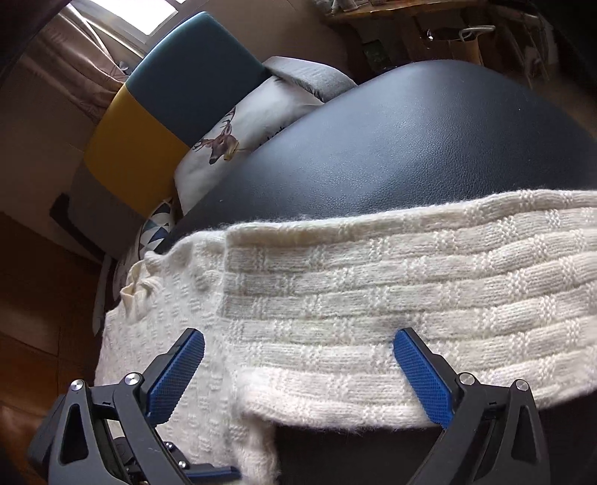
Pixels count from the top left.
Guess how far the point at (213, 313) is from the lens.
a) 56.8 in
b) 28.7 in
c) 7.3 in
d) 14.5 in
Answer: c
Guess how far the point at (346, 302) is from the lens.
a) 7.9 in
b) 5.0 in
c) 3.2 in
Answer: b
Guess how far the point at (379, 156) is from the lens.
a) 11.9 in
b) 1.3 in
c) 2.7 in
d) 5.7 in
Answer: d
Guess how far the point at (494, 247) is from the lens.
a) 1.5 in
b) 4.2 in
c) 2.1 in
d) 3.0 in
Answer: d
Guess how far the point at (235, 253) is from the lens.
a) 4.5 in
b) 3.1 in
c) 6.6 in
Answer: c
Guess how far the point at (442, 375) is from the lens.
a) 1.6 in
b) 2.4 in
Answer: b
